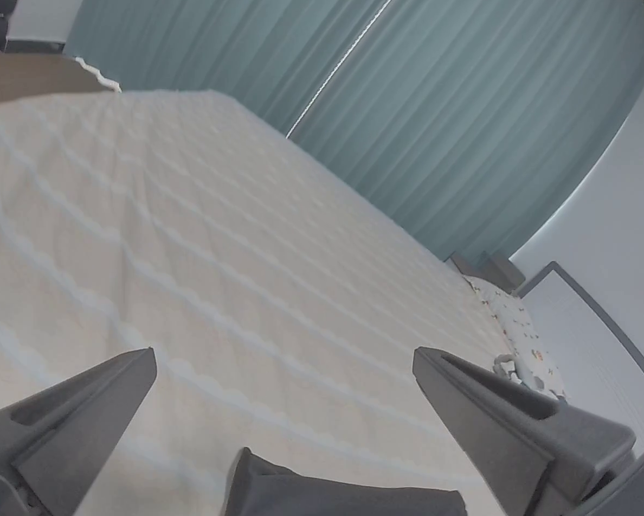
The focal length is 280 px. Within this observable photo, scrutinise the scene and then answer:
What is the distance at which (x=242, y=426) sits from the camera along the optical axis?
234 mm

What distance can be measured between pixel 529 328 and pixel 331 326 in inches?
55.19

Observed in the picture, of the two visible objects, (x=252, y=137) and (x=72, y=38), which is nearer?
(x=252, y=137)

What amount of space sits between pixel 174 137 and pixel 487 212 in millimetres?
1836

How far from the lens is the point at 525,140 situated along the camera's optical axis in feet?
4.678

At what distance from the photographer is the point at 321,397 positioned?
32.1 cm

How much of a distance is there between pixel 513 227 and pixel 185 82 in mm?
2295

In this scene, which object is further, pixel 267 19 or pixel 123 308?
pixel 267 19

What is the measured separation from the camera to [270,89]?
4.317ft

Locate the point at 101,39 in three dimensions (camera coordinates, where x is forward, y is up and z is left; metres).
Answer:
(1.071, 1.322, 1.339)

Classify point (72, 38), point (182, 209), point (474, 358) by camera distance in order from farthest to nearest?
point (72, 38), point (474, 358), point (182, 209)

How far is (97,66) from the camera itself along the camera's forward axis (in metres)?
1.177

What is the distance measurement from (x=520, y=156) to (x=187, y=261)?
191.0cm

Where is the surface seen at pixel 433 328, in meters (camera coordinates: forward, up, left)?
(0.717, -0.186, -0.290)

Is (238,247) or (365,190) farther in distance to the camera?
(365,190)

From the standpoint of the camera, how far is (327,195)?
0.904 metres

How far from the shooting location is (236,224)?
17.28 inches

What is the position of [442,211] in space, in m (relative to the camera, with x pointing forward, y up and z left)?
(1.697, 0.270, -0.758)

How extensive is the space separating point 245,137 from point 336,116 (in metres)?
0.784

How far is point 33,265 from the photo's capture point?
16.9cm

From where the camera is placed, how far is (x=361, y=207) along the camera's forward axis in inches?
43.18

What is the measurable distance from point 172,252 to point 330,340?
0.247 metres

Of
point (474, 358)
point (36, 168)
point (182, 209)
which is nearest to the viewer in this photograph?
point (36, 168)
